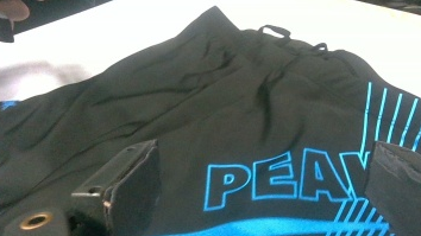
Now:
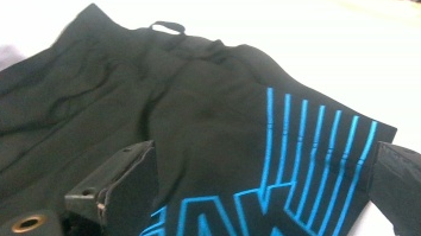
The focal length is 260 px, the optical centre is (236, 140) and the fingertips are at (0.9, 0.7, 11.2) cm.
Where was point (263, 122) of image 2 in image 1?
[361, 107]
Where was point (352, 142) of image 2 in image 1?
out of view
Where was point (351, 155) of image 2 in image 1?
out of view
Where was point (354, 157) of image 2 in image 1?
out of view
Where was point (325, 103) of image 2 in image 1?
[417, 97]
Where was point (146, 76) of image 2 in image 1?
[261, 64]
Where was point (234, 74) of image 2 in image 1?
[339, 69]
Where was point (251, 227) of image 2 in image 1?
[353, 177]
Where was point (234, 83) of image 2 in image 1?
[336, 77]
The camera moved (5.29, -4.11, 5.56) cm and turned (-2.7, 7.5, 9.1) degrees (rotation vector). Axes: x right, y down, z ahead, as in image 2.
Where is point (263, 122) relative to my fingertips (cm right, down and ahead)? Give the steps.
Same point in image 1: (361, 107)
Lens distortion: small
Corrected for the turn = (361, 107) rotated by (2.7, -7.5, -9.1) degrees = (315, 80)
Shift in x = 315 - 263 = 52 px
Pixels from centre = 315 - 236 = 79 px
Depth = (focal length * move right - pixels from centre * move ahead) / shift = (260 * 5.29 - 79 * 5.56) / 52 = (1375.4 - 439.24) / 52 = 936.16 / 52 = 18.0 cm
Right of the camera = (x - centre x) * depth / focal length = (263 - 236) * 18.0 / 260 = 1.9 cm
Down from the camera = (y - centre y) * depth / focal length = (122 - 140) * 18.0 / 260 = -1.2 cm
Offset = (right, down, depth) - fingertips = (1.9, -1.2, 18.0) - (0.9, 0.7, 11.2) = (1.0, -1.9, 6.8) cm
If I closed now, would that point be between the fingertips? no
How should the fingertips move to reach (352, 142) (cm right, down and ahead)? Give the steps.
Same point in image 1: out of view, so can't triangulate
Estimated depth ≈ 15.0 cm
Right of the camera = (x - centre x) * depth / focal length = (352 - 236) * 15.0 / 260 = 6.7 cm
Down from the camera = (y - centre y) * depth / focal length = (142 - 140) * 15.0 / 260 = 0.1 cm
Offset = (right, down, depth) - fingertips = (6.7, 0.1, 15.0) - (0.9, 0.7, 11.2) = (5.8, -0.6, 3.8) cm
If I closed now, would that point be between the fingertips? no
